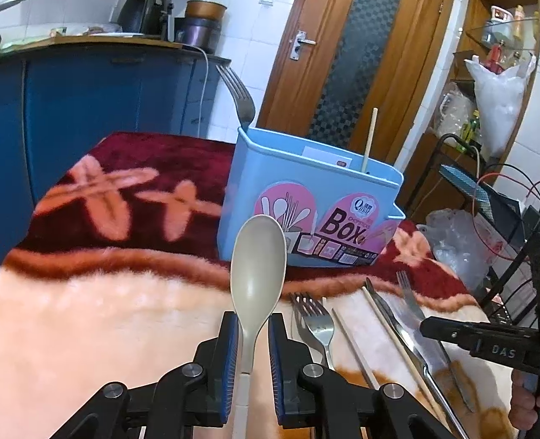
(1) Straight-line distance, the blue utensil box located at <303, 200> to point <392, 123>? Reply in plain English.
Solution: About 1448 mm apart.
